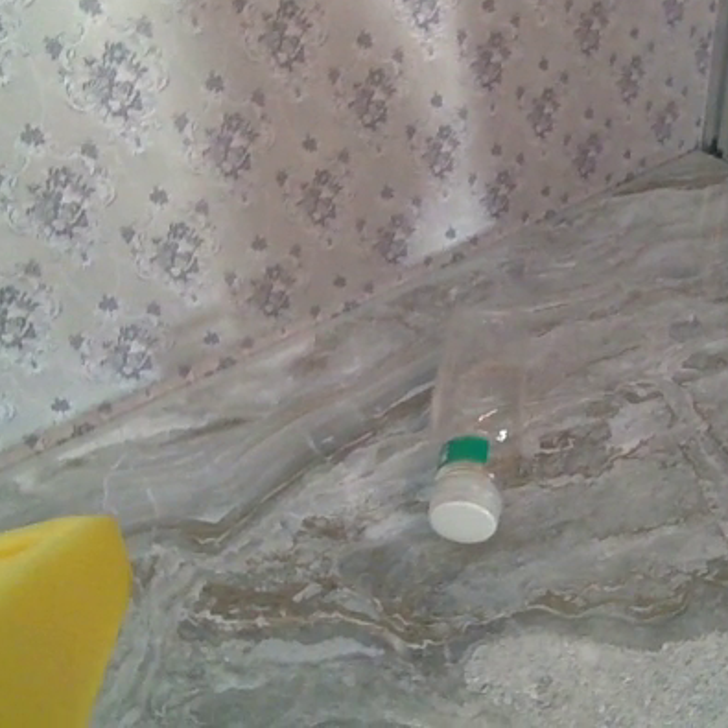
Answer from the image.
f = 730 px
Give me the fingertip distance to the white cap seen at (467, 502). 31.5 centimetres
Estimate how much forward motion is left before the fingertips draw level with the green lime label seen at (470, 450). 27.0 centimetres
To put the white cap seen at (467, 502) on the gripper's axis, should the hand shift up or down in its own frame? down
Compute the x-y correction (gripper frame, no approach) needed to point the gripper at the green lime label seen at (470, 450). 0.2 centimetres to the left, then 19.6 centimetres down
